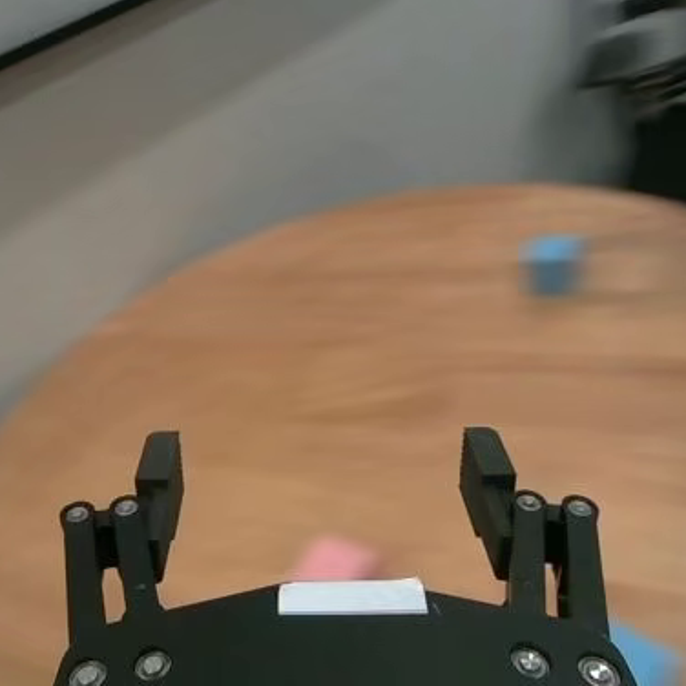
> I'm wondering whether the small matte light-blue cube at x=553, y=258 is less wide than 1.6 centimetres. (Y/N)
N
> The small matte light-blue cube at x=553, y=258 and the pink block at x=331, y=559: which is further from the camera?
Between the small matte light-blue cube at x=553, y=258 and the pink block at x=331, y=559, the one lying at greater depth is the small matte light-blue cube.
